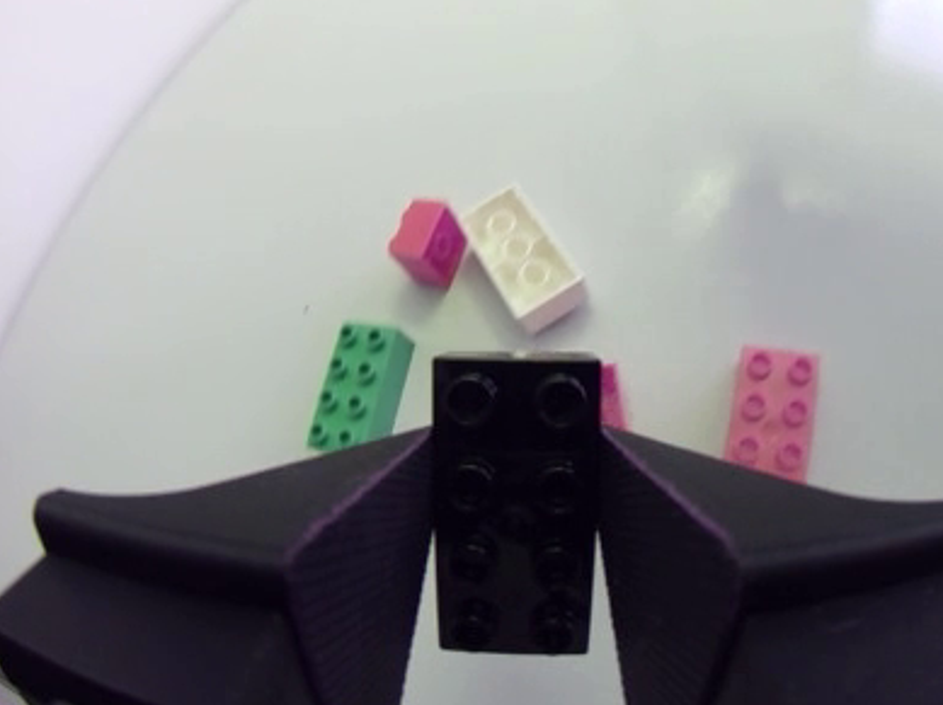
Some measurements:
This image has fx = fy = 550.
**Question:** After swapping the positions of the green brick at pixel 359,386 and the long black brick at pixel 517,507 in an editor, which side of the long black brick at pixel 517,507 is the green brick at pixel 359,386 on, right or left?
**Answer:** Right.

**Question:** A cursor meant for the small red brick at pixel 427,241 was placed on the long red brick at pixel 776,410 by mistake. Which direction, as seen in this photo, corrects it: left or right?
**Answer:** Left.

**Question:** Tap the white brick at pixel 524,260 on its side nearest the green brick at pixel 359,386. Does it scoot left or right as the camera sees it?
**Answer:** Right.

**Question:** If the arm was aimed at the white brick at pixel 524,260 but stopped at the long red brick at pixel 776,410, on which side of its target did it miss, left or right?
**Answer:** Right.

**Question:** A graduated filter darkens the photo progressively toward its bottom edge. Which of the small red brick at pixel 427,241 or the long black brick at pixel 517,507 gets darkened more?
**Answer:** The long black brick.

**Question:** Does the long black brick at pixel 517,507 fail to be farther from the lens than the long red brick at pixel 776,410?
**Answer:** Yes.

